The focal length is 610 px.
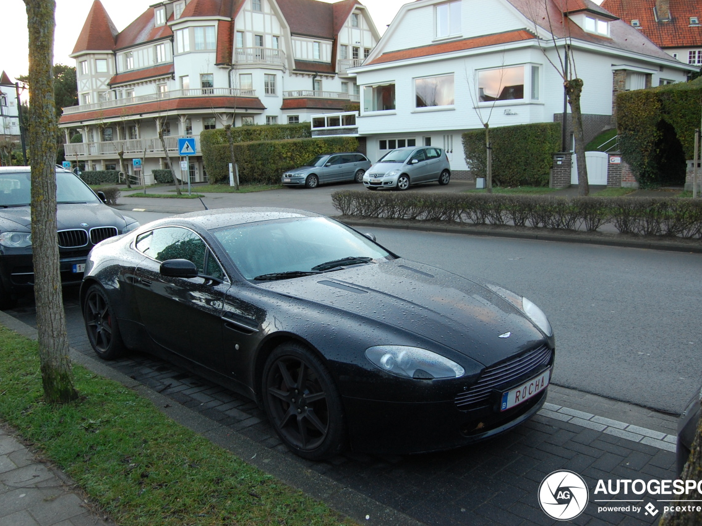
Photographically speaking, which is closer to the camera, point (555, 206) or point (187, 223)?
point (187, 223)

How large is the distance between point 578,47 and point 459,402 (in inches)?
1126

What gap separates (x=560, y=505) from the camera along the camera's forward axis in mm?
3327

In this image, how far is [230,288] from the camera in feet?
14.8

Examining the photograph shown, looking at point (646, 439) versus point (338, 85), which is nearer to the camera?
point (646, 439)

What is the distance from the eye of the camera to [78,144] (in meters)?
53.9

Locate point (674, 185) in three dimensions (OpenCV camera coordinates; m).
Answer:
(11.06, -2.64, 21.22)

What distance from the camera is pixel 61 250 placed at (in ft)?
26.5

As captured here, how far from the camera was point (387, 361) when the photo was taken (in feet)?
11.5

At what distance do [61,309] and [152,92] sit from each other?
52.4m

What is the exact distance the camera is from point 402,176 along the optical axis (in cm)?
2544

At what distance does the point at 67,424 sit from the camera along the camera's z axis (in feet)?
13.6

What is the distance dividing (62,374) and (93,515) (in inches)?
62.9

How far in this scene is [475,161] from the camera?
25.1 m

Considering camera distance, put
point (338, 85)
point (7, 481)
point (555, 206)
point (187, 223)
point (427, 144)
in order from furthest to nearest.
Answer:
point (338, 85), point (427, 144), point (555, 206), point (187, 223), point (7, 481)

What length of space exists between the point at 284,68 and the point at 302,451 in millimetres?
49410

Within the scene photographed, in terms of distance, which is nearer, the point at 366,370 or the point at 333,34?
the point at 366,370

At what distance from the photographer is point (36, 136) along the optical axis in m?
4.18

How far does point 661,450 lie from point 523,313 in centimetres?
120

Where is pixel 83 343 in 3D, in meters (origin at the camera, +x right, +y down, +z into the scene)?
(-2.95, 0.89, 6.67)

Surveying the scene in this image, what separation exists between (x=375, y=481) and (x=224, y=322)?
1588 millimetres

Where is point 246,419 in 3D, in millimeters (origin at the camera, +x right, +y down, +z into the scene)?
(-782, 1175, 4555)

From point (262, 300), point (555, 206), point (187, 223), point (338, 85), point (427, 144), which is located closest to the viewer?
point (262, 300)
